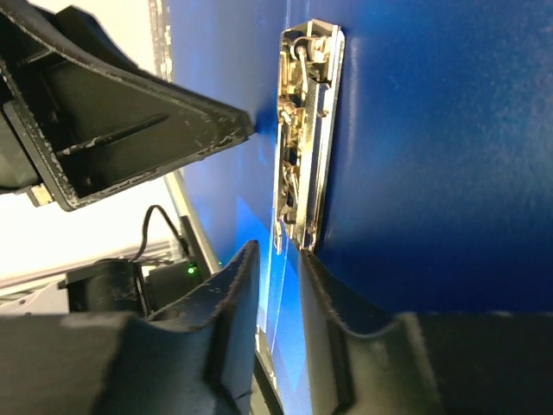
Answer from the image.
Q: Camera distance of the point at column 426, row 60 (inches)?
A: Maybe 3.3 inches.
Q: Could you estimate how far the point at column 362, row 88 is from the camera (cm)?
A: 10.6 centimeters, roughly.
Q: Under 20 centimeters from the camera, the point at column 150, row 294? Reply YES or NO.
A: NO
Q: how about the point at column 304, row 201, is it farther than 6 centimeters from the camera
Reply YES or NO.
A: YES
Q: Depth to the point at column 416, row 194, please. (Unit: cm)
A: About 9.5 centimeters.
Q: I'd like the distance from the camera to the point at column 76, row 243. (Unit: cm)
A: About 68.4 centimeters.
